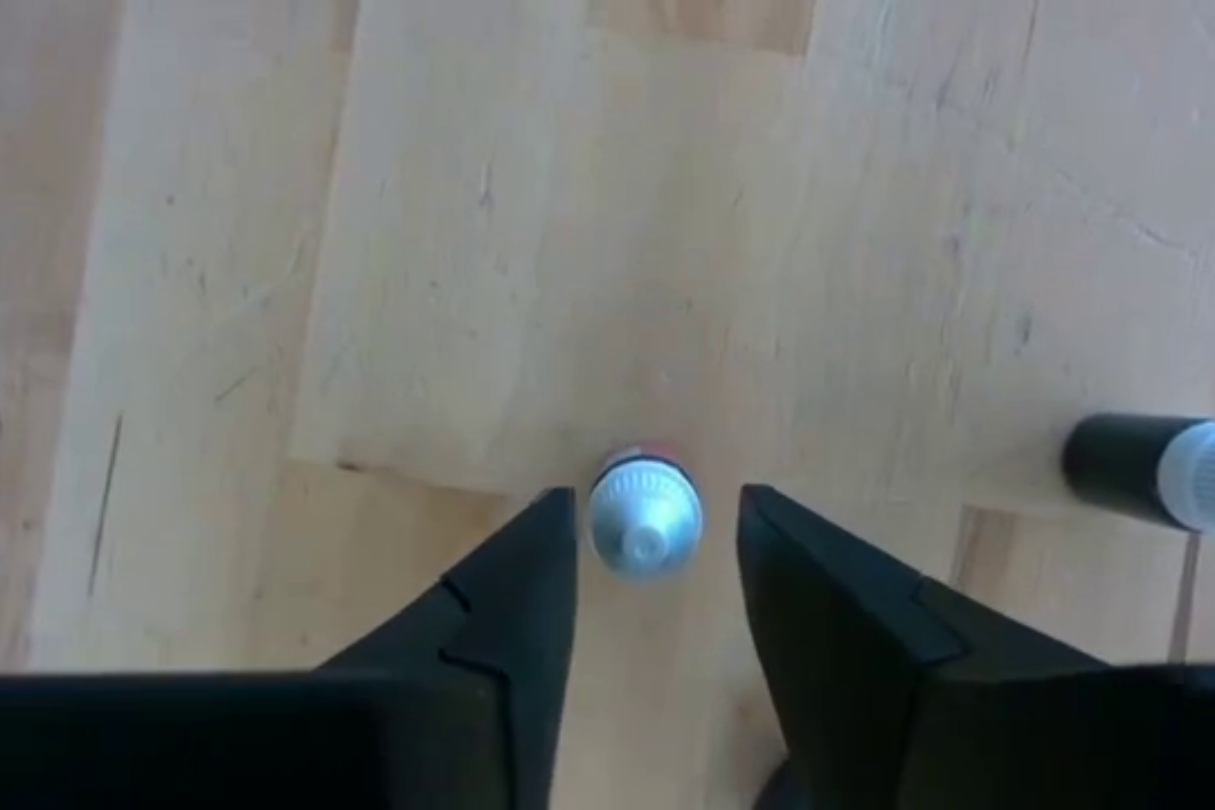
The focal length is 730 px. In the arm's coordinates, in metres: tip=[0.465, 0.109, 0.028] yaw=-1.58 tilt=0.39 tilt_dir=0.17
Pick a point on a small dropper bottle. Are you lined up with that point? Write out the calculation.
Small dropper bottle: at (640, 514)
Spot straight below the gripper: (671, 526)
Gap right in the picture: about -0.005 m
Gap up in the picture: about 0.002 m
Picture right, in the arm's axes = (cos(yaw), sin(yaw)) = (cos(-1.58), sin(-1.58)) = (-0.009, -1.000)
Picture up, in the arm's axes = (-sin(yaw), cos(yaw)) = (1.000, -0.009)
Move = gap right * picture right + gap up * picture up = -0.005 * (-0.009, -1.000) + 0.002 * (1.000, -0.009) = (0.002, 0.005) m
New position = tip + move = (0.465, 0.109) + (0.002, 0.005) = (0.467, 0.114) m
Length of the move = sqrt(0.002^2 + 0.005^2) = 0.005 m
Lined up (within 0.02 m)? 0.005 < 0.02, so yes
